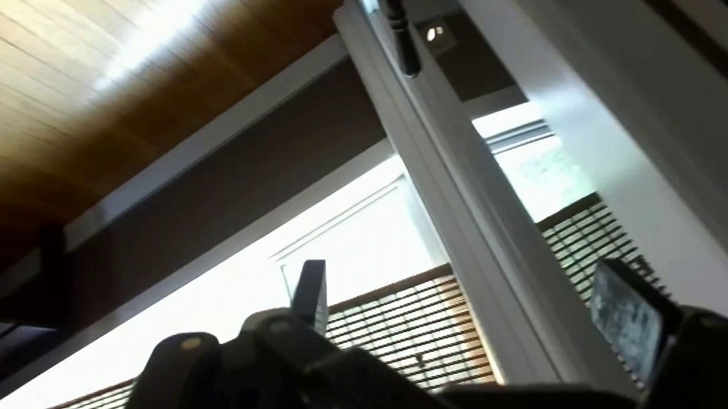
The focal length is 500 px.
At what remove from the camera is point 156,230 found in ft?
5.82

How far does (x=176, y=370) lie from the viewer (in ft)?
0.32

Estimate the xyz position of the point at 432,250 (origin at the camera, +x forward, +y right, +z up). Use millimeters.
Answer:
(1257, 174, -118)

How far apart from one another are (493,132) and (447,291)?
39.8cm

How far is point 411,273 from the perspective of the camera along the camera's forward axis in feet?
4.16

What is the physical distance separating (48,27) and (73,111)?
11.06 inches

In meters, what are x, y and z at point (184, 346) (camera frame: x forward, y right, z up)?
(0.106, -0.038, -0.030)

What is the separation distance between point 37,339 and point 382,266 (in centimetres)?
151.8

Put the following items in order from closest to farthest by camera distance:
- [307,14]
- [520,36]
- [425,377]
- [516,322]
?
1. [520,36]
2. [516,322]
3. [425,377]
4. [307,14]

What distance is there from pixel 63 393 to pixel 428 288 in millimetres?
1687

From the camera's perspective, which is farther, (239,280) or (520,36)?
(239,280)

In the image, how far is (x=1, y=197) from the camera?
5.328 ft

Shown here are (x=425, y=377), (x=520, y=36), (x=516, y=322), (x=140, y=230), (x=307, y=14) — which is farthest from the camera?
(x=140, y=230)

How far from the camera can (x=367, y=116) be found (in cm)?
140.2

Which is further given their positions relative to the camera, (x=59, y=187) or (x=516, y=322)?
(x=59, y=187)

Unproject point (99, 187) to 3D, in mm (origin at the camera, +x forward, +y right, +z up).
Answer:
(1760, -933, 60)

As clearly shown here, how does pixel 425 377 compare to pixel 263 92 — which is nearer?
pixel 425 377

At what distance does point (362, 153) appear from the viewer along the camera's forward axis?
1.38m

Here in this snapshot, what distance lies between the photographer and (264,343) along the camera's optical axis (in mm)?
110

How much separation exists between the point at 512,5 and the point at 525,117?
2.515 feet

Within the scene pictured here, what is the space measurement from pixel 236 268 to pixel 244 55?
68.1cm

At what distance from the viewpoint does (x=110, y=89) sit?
141.0 cm

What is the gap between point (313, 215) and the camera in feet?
4.78
